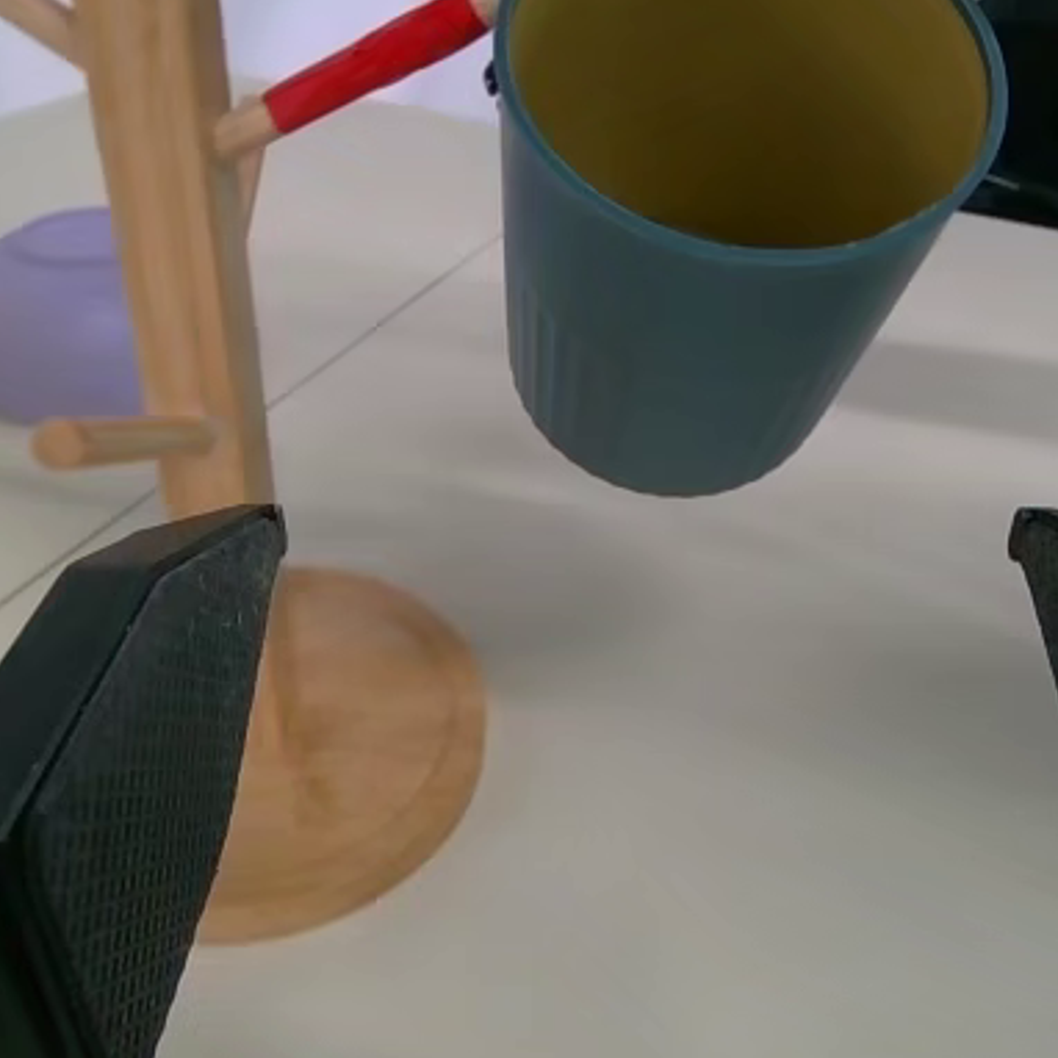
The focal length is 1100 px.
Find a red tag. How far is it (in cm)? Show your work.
Location: (364, 59)
Edges: (267, 114), (477, 9)
Apparent size = √((477 - 267)² + (114 - 9)²) = 235 px
Actual size ≈ 4.4 cm
Distance from the camera = focal length × actual size / apparent size = 1100 × 4.4 / 235 = 20.6 cm
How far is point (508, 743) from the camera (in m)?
0.31
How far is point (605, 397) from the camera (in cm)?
20.8
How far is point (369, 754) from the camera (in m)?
0.29
